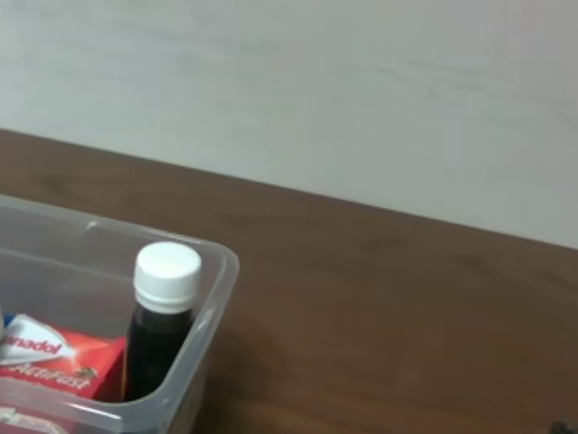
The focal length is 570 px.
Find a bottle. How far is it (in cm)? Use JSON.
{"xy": [167, 266], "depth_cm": 25.0}
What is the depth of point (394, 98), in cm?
56.6
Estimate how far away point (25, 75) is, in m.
0.639
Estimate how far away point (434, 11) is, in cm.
52.2
